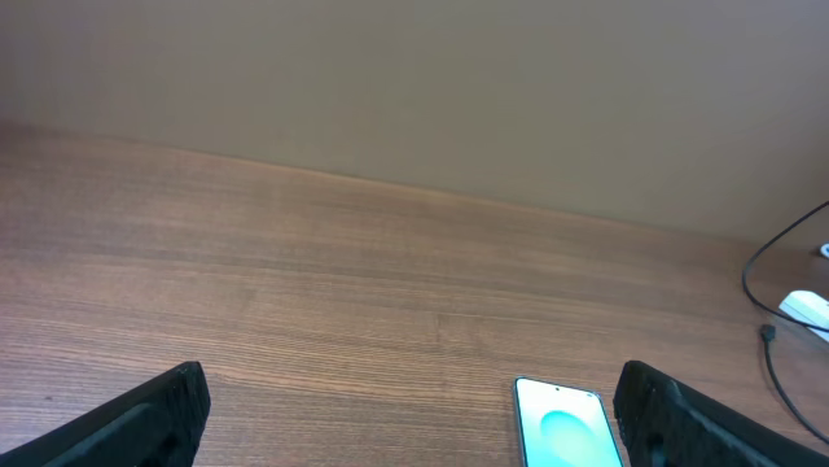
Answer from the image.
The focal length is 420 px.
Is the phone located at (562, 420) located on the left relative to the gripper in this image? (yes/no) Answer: No
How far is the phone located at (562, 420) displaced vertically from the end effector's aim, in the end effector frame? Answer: Shift 18.7 cm down to line up.
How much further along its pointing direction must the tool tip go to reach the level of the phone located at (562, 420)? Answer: Roughly 14.6 cm ahead of the tips.
